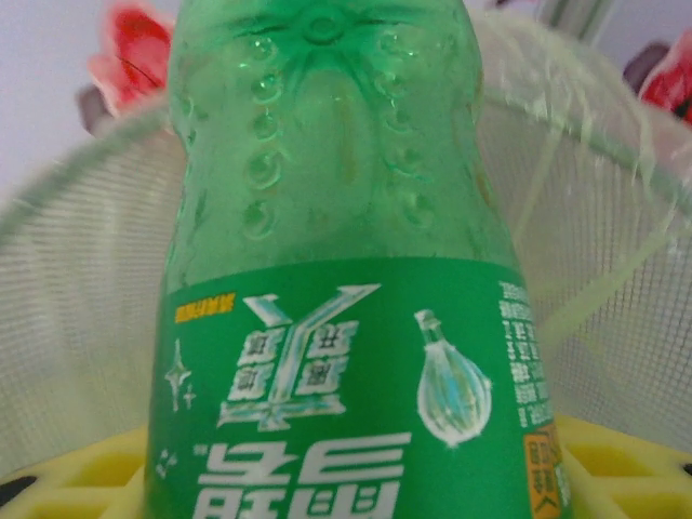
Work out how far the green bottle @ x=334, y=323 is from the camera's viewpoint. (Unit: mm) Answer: 55 mm
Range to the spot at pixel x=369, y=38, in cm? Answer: 7.6 cm
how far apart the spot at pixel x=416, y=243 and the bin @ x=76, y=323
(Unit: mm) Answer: 149 mm
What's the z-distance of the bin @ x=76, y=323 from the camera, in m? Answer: 0.156 m
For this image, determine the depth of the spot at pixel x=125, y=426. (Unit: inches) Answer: 7.8 in
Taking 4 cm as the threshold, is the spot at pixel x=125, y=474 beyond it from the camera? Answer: yes
